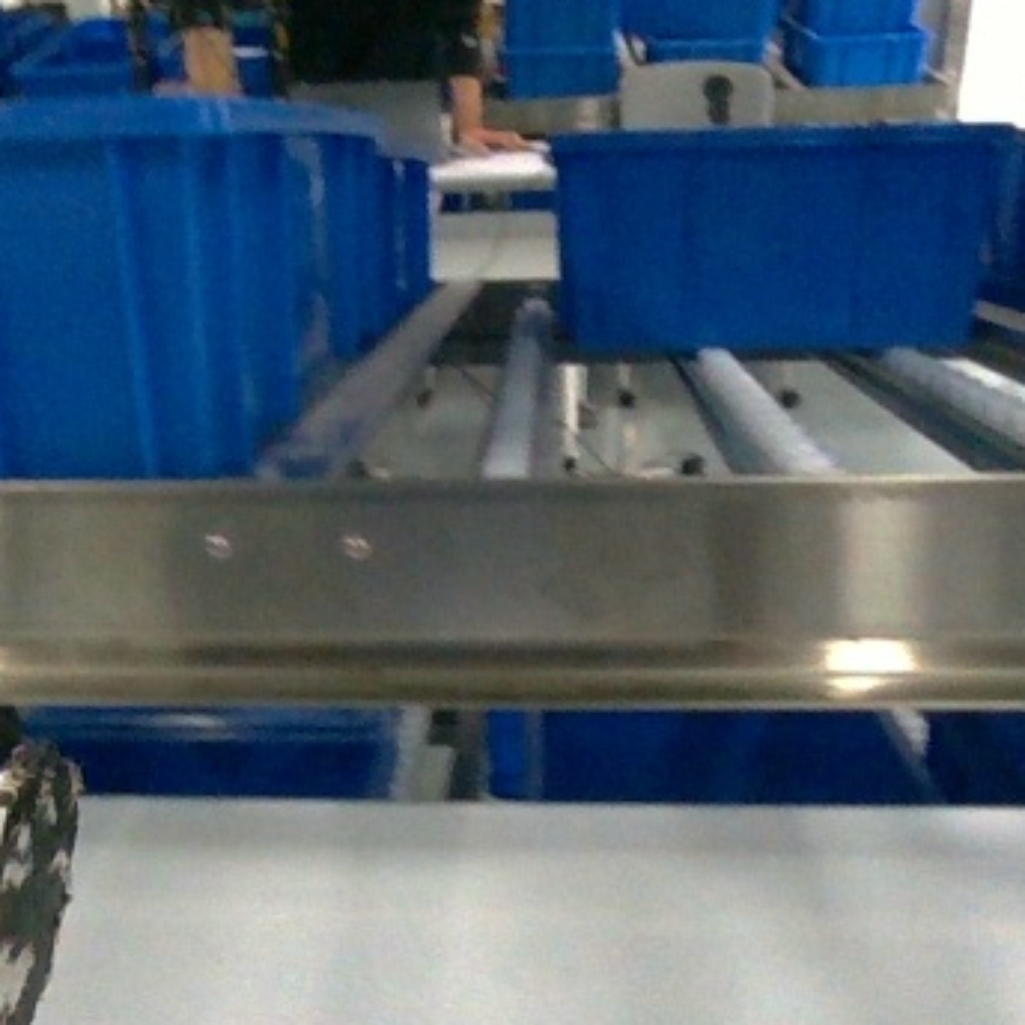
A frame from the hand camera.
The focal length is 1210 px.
<question>Before I go further, how long is the big blue container seen at (752, 239)?
[a] 0.65 m
[b] 0.32 m
[c] 1.30 m</question>
<answer>[b]</answer>
<question>The big blue container seen at (752, 239) width?
[a] 0.08 m
[b] 0.04 m
[c] 0.32 m
[d] 0.16 m</question>
<answer>[d]</answer>
